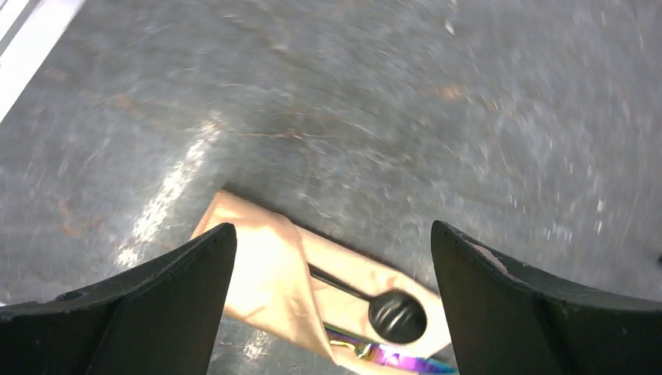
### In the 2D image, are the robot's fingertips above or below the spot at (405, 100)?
below

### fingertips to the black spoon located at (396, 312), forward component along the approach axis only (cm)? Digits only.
2.6

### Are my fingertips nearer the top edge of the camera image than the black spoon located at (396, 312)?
yes

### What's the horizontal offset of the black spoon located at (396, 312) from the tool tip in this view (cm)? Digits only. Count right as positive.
5.6

